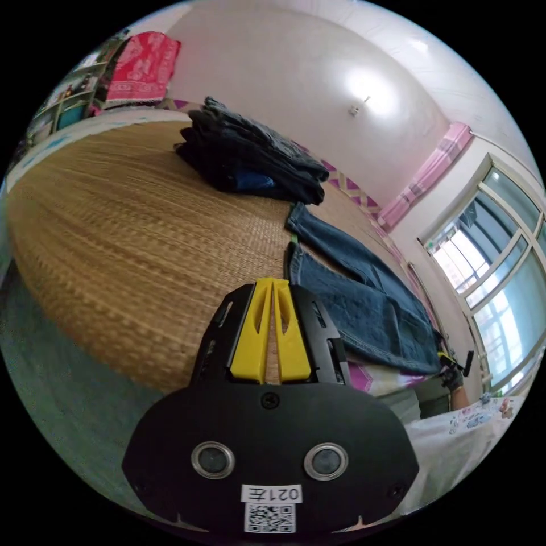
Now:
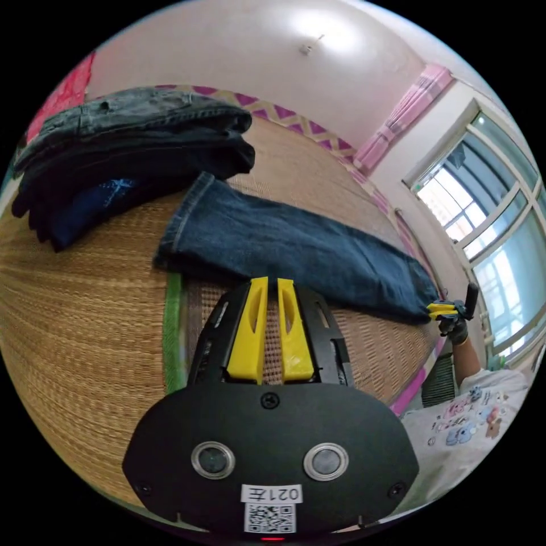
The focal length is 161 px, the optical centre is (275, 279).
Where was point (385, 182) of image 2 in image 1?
[402, 239]
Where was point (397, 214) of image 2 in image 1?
[409, 267]
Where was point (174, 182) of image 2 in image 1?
[287, 196]
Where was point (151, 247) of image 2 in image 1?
[281, 217]
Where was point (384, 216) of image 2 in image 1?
[397, 263]
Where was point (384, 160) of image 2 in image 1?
[404, 220]
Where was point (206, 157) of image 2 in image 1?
[305, 189]
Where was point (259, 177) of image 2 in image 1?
[318, 211]
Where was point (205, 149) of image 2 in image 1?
[306, 185]
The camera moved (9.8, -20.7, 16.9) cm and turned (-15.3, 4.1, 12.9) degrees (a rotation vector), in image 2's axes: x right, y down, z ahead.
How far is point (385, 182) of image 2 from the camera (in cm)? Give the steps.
Match in image 1: (402, 239)
Lens distortion: too large to triangulate
Estimated depth ≈ 138.1 cm
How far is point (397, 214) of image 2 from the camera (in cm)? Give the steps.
Match in image 1: (409, 267)
Lens distortion: too large to triangulate
Estimated depth ≈ 125.7 cm
